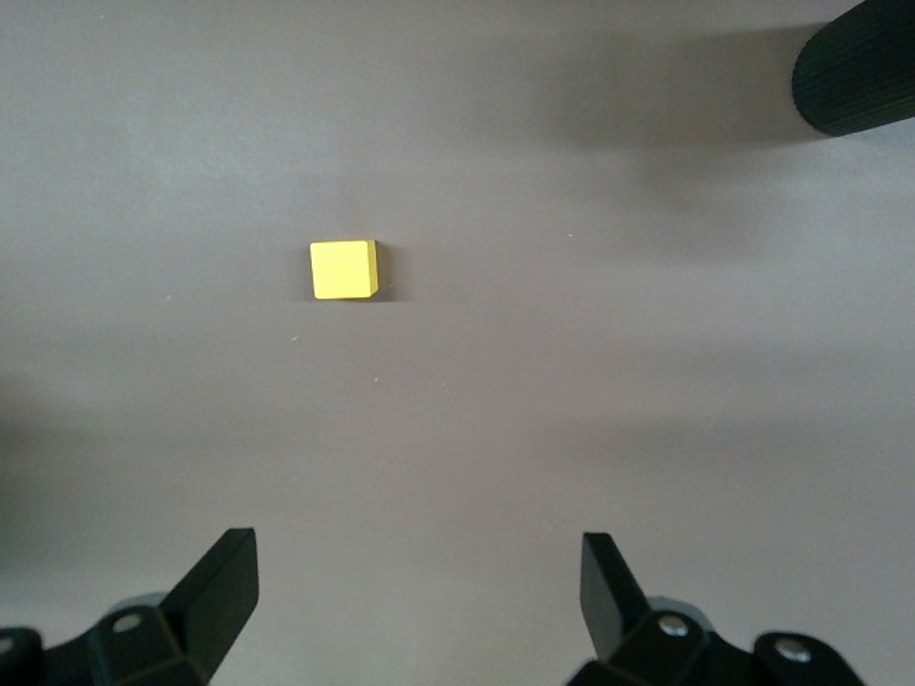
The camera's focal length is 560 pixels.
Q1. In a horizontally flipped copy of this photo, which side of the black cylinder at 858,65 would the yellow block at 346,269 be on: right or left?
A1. right

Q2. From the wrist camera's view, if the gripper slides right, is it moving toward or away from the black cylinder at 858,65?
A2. toward

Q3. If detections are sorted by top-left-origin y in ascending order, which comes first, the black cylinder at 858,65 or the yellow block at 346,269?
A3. the black cylinder

